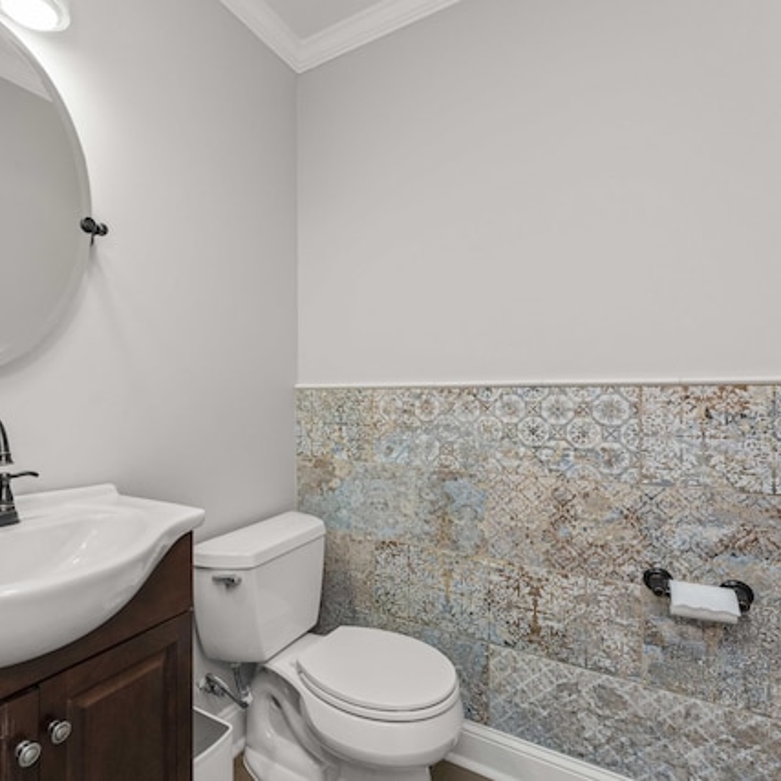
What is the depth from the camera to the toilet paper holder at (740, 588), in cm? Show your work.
Edges: (642, 577), (754, 599)
True size parallel to the image plane: about 29.0 cm
Size in the image = sqrt((754 - 642)^2 + (599 - 577)^2) = 114 px
Focal length: about 490 px
Distance from the camera = focal length * true size / size in the image = 490 * 29.0 / 114 = 124.6 cm
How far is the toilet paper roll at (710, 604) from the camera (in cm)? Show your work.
Edges: (669, 599), (740, 609)
True size parallel to the image plane: about 17.0 cm
Size in the image = sqrt((740 - 669)^2 + (609 - 599)^2) = 72 px
Distance from the camera = focal length * true size / size in the image = 490 * 17.0 / 72 = 115.7 cm
